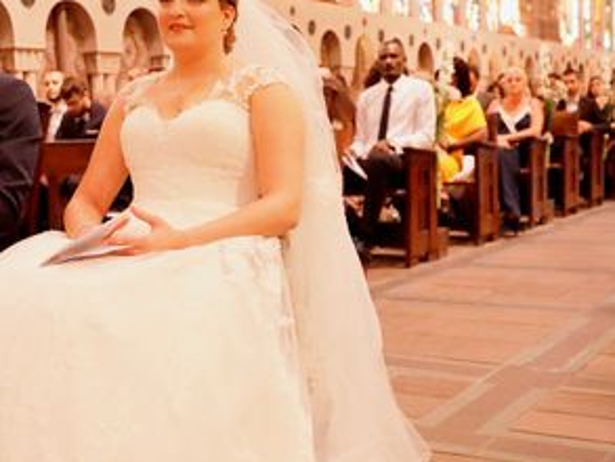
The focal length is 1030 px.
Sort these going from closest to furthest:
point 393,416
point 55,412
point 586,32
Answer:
point 55,412 → point 393,416 → point 586,32

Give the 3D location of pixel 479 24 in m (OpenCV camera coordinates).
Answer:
(2.89, -3.50, 17.80)

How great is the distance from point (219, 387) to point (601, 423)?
1997mm

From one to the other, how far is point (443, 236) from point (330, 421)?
5609 mm

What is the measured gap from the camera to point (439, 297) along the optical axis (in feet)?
19.8

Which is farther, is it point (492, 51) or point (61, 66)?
point (492, 51)

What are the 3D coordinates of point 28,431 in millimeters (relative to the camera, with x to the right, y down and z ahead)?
(-514, 370, 1849)

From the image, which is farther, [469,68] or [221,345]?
[469,68]

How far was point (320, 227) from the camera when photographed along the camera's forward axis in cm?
260

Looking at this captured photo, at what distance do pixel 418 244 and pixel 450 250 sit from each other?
772 millimetres

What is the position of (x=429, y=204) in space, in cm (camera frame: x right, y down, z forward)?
(85, -18, 737)

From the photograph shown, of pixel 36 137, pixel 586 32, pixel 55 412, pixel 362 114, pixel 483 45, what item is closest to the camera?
pixel 55 412

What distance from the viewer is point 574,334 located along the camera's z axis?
196 inches

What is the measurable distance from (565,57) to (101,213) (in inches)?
761

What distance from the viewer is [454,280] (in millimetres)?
6606

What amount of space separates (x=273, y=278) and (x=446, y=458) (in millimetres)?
1227

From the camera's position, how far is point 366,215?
25.0ft

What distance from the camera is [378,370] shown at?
2510 millimetres

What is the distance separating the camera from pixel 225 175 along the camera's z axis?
255 cm

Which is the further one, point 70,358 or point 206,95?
point 206,95

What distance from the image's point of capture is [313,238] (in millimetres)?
2591

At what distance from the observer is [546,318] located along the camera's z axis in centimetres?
538

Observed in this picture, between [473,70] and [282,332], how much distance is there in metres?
6.55
